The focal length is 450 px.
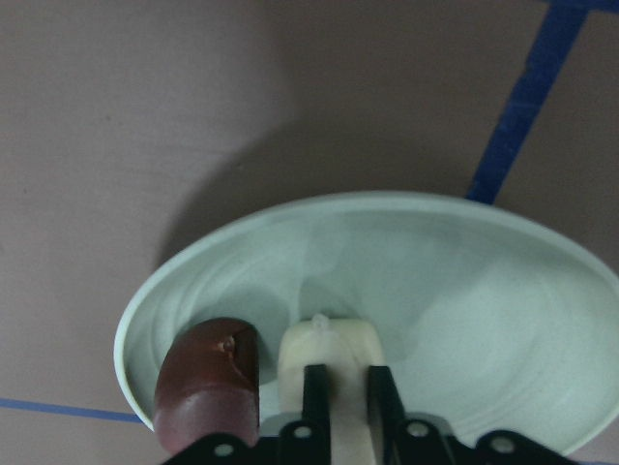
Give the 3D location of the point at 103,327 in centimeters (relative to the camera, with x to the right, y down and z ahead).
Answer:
(-9.3, 4.1, 19.9)

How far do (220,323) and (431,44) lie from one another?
0.412 ft

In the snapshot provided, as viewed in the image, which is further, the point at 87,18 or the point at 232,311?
the point at 232,311

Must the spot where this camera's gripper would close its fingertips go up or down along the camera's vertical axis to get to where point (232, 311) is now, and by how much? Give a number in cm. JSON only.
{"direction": "up", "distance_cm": 2.6}

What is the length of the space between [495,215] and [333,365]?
0.249 feet

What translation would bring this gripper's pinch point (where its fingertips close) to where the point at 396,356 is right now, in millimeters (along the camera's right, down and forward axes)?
(24, -4, 37)

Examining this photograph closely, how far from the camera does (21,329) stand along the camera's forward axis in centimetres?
20.2

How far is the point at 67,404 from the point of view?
0.799 ft

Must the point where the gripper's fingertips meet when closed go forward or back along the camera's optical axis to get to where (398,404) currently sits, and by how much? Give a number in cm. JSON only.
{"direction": "back", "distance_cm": 3.4}

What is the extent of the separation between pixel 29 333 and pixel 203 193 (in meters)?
0.123

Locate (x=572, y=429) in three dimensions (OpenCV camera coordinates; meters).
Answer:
(0.112, 0.084, 0.193)

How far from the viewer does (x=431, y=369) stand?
0.202 meters

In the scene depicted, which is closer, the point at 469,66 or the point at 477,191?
the point at 469,66

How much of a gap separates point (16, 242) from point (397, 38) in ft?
0.499

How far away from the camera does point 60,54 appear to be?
0.121 meters

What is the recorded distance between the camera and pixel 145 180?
0.480 ft

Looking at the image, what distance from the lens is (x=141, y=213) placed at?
0.510ft

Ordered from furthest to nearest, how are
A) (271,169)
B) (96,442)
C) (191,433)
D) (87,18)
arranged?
(96,442)
(191,433)
(271,169)
(87,18)

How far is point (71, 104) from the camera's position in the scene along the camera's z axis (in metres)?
0.130

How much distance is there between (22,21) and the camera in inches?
4.56

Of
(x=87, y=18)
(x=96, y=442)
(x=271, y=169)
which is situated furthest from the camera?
(x=96, y=442)

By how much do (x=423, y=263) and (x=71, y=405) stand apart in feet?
0.683

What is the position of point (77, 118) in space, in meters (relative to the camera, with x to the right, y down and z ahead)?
(-0.070, -0.034, 0.133)

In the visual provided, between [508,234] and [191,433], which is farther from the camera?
[191,433]

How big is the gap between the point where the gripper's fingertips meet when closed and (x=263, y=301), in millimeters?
47

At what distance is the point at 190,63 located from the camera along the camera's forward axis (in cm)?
12.1

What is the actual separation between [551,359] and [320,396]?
112mm
